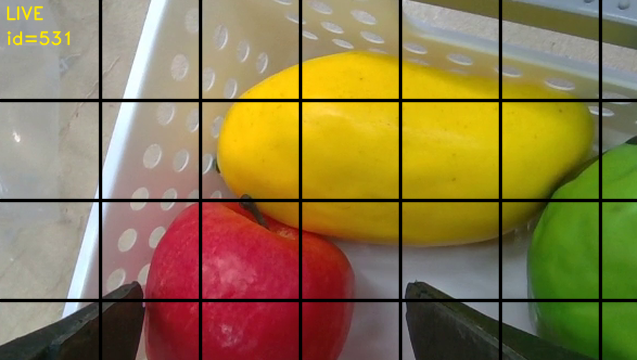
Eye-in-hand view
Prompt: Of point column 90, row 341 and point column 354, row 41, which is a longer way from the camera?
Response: Point column 354, row 41.

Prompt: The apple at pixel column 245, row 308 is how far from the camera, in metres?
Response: 0.130 m.

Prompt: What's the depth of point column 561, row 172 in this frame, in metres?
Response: 0.140 m.

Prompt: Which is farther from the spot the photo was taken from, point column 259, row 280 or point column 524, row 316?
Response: Point column 524, row 316.

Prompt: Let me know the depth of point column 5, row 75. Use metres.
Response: 0.270 m.

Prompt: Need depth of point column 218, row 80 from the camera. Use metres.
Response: 0.169 m.

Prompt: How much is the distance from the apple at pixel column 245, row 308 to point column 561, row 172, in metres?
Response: 0.098 m.

